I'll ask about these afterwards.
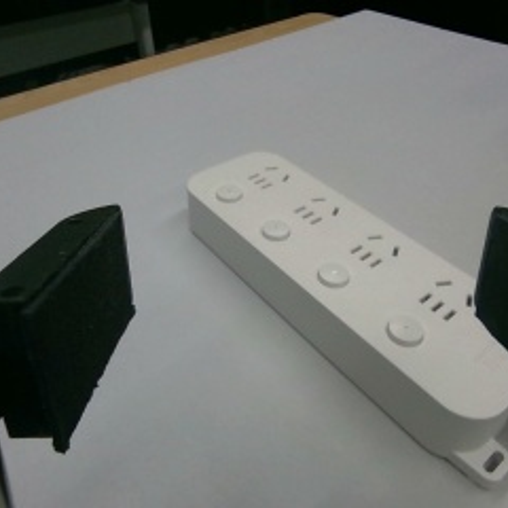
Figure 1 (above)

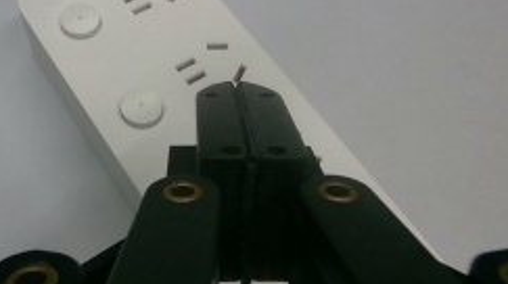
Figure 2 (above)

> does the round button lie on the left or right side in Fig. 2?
left
